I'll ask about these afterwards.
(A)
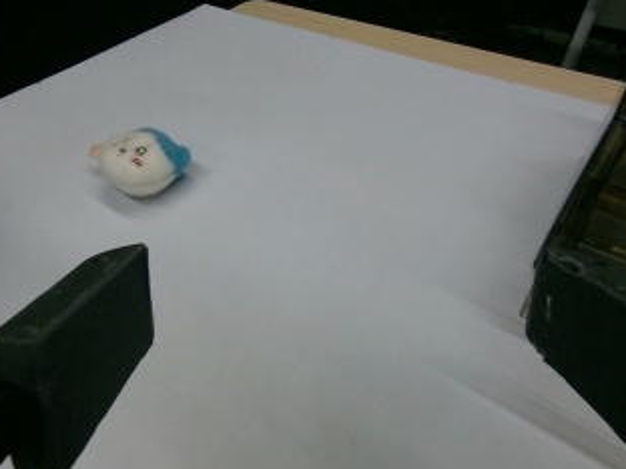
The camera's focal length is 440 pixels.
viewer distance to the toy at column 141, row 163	29.1 cm
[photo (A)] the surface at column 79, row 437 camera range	6.5 cm
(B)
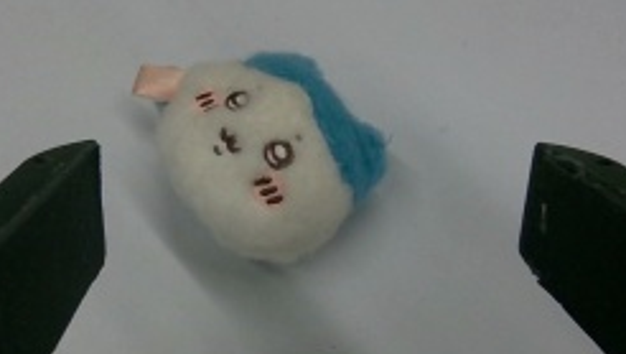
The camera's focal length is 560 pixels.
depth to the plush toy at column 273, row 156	14.0 cm
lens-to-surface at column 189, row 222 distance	16.8 cm
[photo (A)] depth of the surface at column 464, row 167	32.8 cm
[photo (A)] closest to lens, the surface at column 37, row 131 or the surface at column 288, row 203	The surface at column 288, row 203
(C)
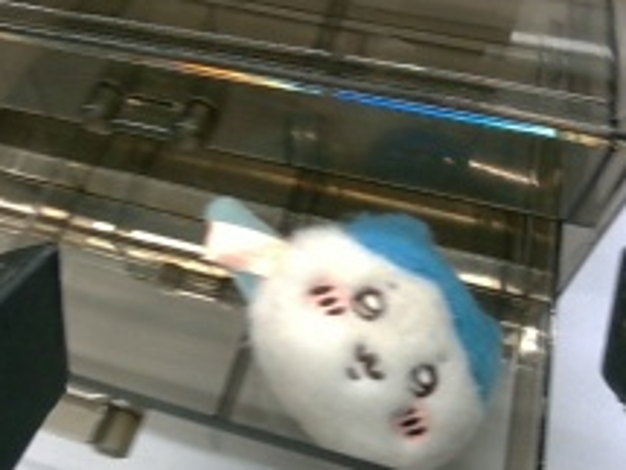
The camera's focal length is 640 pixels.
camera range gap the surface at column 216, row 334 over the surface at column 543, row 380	6.9 cm
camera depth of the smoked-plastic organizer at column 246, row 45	15.5 cm
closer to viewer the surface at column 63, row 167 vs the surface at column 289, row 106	The surface at column 289, row 106
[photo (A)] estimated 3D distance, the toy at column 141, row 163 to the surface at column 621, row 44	190.3 cm
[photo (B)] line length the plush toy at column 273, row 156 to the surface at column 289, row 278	4.1 cm
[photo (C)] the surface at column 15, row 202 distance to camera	24.5 cm
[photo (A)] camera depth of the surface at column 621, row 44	159.9 cm
